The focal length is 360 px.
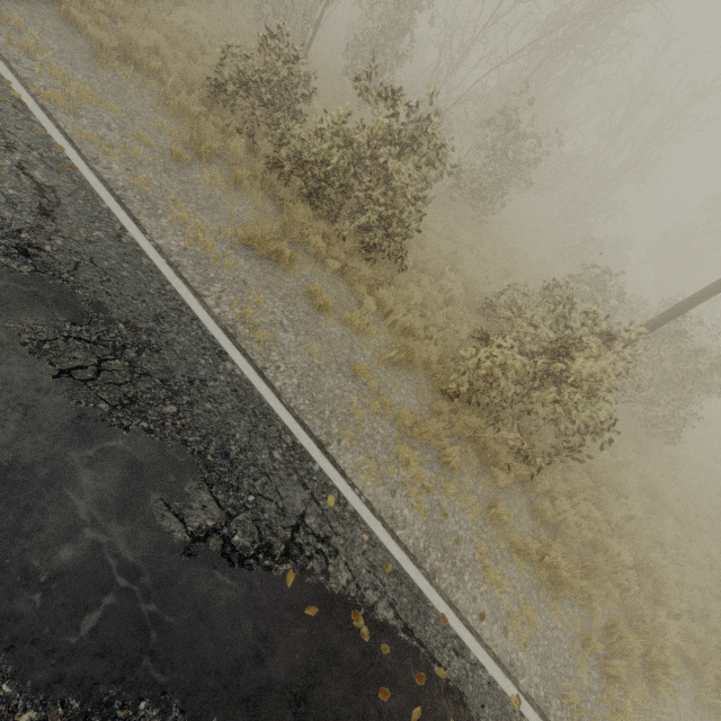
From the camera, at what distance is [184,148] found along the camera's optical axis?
295 inches

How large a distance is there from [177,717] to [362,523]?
2500mm

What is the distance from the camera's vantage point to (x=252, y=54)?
8609 millimetres

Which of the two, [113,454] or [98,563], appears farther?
[113,454]

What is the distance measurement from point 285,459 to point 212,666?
2085 millimetres

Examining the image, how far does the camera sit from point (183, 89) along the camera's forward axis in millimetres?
8383

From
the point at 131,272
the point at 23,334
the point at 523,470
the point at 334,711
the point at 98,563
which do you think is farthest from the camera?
the point at 523,470

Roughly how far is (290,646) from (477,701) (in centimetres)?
251

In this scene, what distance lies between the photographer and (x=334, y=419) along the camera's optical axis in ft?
18.6

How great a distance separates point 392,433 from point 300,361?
2.00m

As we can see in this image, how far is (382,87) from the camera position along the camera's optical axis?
7.27 metres

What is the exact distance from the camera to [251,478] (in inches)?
167

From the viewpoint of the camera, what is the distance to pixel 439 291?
33.6 ft

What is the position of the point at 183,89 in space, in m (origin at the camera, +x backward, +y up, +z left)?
(-8.38, 6.30, 4.13)

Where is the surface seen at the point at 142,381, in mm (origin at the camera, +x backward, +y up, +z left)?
(-4184, -242, 2530)

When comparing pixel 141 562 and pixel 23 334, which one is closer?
pixel 141 562

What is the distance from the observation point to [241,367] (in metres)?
5.10

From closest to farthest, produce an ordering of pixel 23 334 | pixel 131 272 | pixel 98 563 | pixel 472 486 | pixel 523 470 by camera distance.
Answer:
pixel 98 563, pixel 23 334, pixel 131 272, pixel 472 486, pixel 523 470

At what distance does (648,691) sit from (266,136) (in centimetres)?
1427

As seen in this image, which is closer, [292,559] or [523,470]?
[292,559]

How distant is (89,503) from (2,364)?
1.64 metres

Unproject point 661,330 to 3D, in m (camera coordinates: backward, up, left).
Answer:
(-11.44, 0.95, -9.56)

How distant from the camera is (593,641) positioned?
5.78 m
